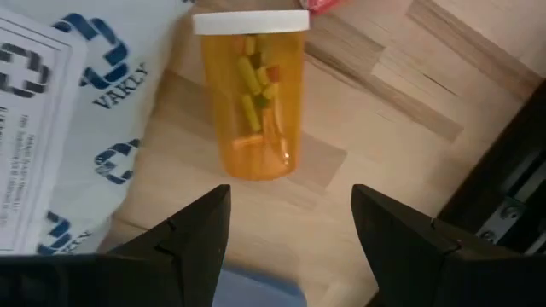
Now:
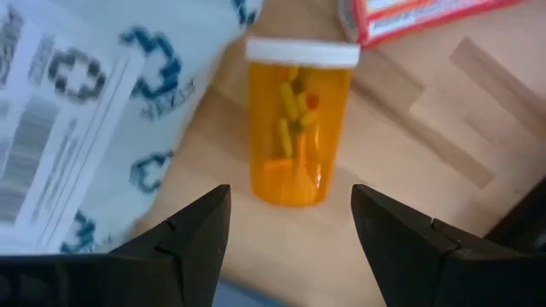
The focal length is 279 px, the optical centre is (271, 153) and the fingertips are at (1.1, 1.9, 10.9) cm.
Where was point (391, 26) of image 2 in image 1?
out of view
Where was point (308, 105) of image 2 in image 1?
[269, 77]
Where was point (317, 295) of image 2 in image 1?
[306, 265]
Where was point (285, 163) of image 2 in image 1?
[254, 139]
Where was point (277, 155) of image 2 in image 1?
[245, 132]
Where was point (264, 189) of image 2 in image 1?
[236, 167]
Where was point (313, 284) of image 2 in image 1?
[300, 256]
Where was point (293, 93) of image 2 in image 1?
[253, 67]
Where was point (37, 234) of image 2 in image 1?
[11, 236]
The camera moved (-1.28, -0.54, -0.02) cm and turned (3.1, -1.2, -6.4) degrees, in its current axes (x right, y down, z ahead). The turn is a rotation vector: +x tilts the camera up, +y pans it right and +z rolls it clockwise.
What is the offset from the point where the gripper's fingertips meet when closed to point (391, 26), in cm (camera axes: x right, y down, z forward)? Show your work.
In image 1: out of view, so can't triangulate
Estimated depth ≈ 11.3 cm
Right of the camera = (x - centre x) · depth / focal length = (391 - 271) · 11.3 / 279 = 4.9 cm
Down from the camera = (y - centre y) · depth / focal length = (26 - 153) · 11.3 / 279 = -5.1 cm
Offset = (right, down, depth) - fingertips = (4.9, -5.1, 11.3) - (1.1, 1.9, 10.9) = (3.8, -7.0, 0.4) cm
Between the fingers? no
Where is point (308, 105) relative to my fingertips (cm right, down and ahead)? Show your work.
In image 1: (269, 77)
Lens distortion: small
With the camera's turn undone = (269, 77) rotated by (-3.1, 1.2, 6.4) degrees = (282, 94)
Shift in x = 282 - 308 = -26 px
Pixels from centre = 282 - 271 = 11 px
Depth = (focal length · move right - pixels from centre · move ahead) / shift = (279 · (-1.28) - 11 · (-0.02)) / (-26) = (-357.12 - (-0.22)) / (-26) = -356.9 / (-26) = 13.7 cm
Right of the camera = (x - centre x) · depth / focal length = (308 - 271) · 13.7 / 279 = 1.8 cm
Down from the camera = (y - centre y) · depth / focal length = (105 - 153) · 13.7 / 279 = -2.4 cm
Offset = (right, down, depth) - fingertips = (1.8, -2.4, 13.7) - (1.1, 1.9, 10.9) = (0.7, -4.3, 2.8) cm
Between the fingers? no
